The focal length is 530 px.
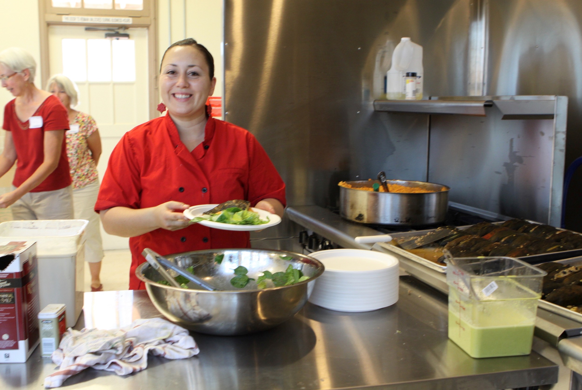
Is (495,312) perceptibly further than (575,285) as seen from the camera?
No

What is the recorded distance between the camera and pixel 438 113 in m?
2.30

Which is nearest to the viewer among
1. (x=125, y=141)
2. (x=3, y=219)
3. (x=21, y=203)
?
(x=125, y=141)

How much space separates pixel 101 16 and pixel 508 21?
3939 millimetres

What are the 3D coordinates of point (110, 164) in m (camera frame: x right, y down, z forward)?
(-0.61, -0.11, 1.80)

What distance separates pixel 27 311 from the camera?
1096 mm

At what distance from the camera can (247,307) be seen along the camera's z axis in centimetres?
113

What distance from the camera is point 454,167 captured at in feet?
9.25

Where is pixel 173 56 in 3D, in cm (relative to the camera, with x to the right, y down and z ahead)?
(-40, -47, 179)

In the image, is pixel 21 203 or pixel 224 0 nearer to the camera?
pixel 224 0

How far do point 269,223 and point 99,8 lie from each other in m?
4.42

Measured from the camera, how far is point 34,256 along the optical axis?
3.76ft

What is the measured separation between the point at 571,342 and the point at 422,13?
7.26ft

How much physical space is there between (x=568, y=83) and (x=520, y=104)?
592 millimetres

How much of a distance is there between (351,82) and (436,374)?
6.73 ft

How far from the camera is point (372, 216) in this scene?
225 cm

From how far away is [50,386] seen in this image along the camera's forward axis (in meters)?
0.99

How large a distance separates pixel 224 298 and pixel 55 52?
4.92 metres

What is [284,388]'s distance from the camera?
1003 mm

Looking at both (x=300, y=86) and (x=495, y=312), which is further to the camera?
(x=300, y=86)

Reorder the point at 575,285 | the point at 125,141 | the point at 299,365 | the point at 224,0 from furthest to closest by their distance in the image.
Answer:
the point at 224,0 > the point at 125,141 > the point at 575,285 > the point at 299,365

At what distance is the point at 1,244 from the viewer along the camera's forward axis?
113 cm

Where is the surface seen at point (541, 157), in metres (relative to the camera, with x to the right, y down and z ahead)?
(1.06, -0.16, 2.24)
